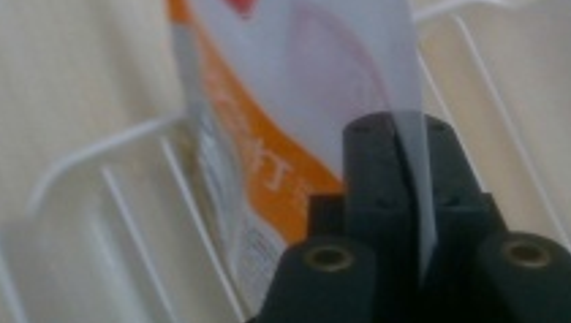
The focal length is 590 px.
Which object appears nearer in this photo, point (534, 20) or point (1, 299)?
point (1, 299)

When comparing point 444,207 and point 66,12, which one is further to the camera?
point 66,12

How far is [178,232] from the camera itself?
291 mm

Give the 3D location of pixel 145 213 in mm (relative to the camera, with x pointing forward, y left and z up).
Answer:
(291, 66, -24)

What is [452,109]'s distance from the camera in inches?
12.00

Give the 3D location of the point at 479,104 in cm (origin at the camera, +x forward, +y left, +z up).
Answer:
(30.6, -10.4, 3.0)

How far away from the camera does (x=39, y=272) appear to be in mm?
287

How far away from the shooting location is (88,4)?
11.70 inches

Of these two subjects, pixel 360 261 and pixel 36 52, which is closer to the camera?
pixel 360 261

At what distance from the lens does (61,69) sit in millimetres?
294

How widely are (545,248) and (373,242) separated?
22mm

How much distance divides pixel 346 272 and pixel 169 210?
0.231 meters

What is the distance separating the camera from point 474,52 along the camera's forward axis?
30.8cm

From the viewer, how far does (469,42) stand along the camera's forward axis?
0.309 m

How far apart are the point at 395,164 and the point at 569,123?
0.835ft

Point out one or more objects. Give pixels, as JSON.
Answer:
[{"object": "pouch", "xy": [273, 52]}]

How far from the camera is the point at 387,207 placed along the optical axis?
0.081m

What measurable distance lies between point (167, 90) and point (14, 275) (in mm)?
109
